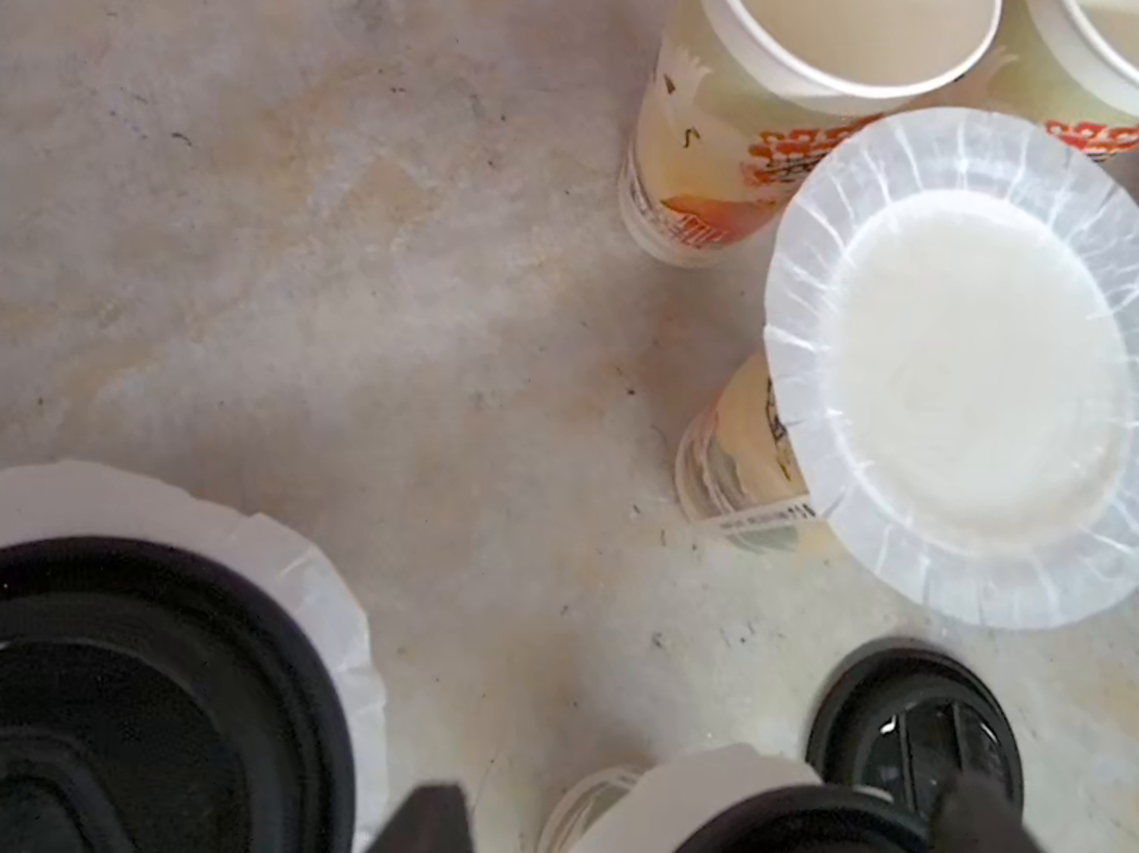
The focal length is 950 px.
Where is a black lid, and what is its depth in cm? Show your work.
Pixel: (910, 723)
Edges: (825, 693), (1022, 770)
Span in pixels = sqrt((1022 - 825)**2 + (770 - 693)**2) = 212 px
Actual span ~ 8.0 cm
Distance from the camera = focal length * actual span / span in pixels = 950 * 8.0 / 212 = 35.8 cm
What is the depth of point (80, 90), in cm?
35.1
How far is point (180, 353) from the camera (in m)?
0.335
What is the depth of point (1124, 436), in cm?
23.6
